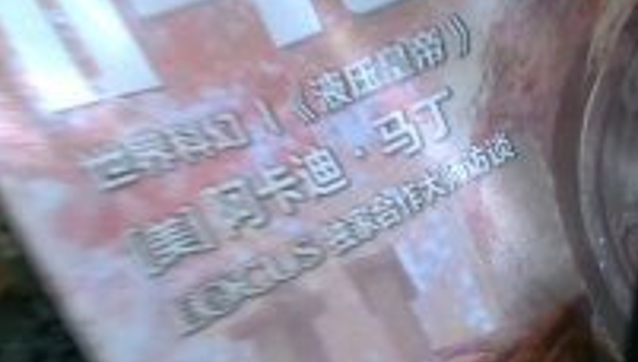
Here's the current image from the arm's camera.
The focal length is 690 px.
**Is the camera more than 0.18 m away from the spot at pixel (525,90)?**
No.

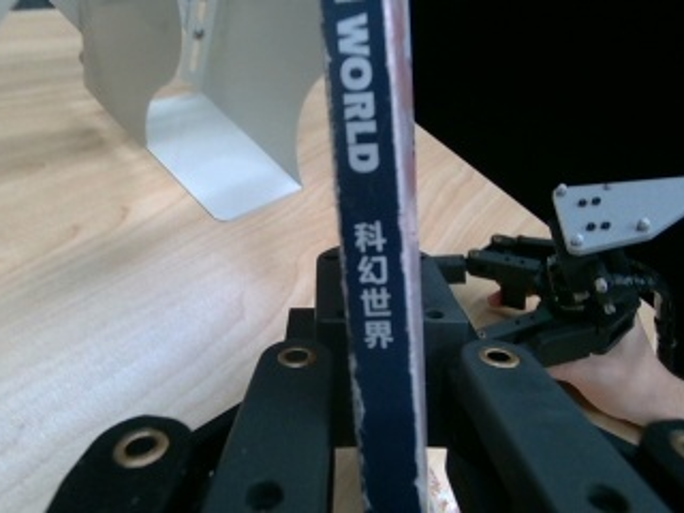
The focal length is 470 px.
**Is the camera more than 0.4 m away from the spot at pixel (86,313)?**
No.

